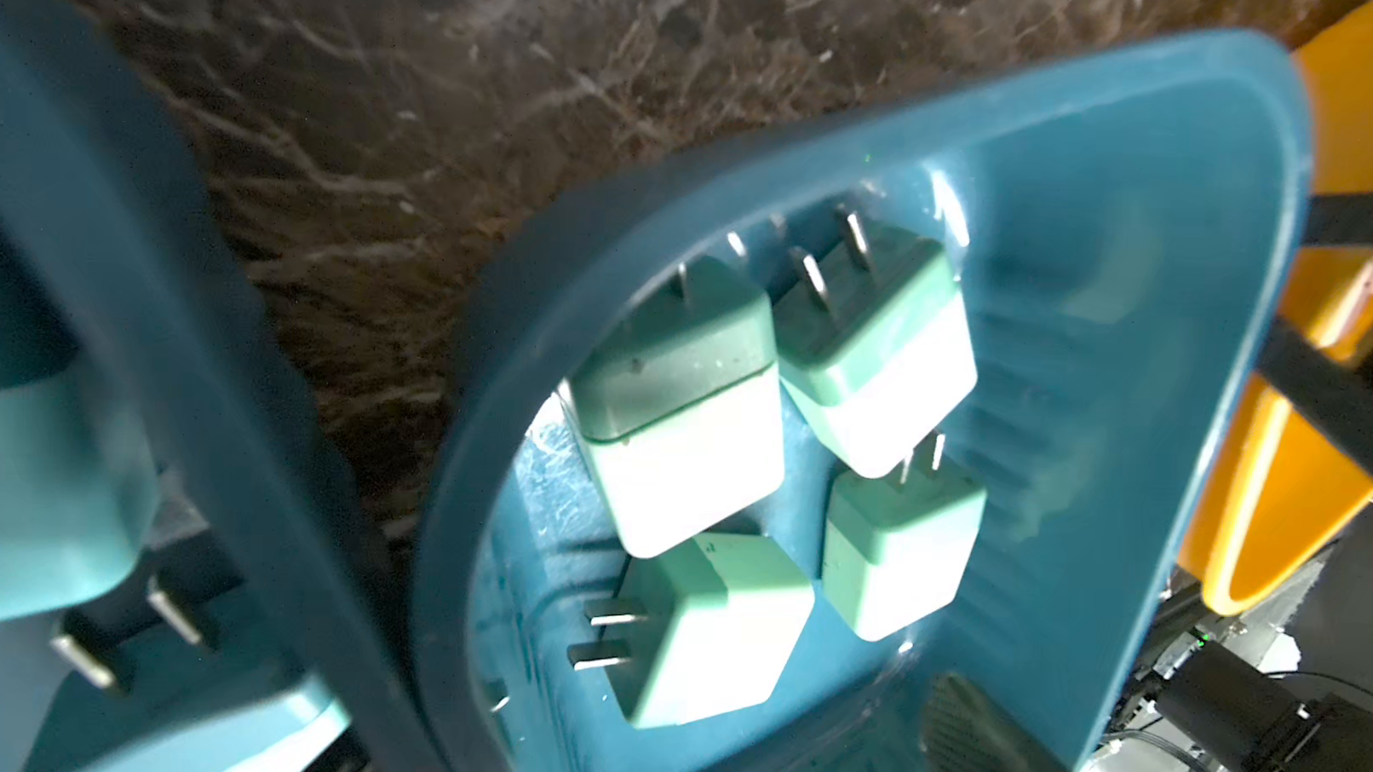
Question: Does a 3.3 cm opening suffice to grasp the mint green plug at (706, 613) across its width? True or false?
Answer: false

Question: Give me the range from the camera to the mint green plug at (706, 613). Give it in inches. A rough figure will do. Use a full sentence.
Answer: The mint green plug at (706, 613) sits 5 in from the camera.

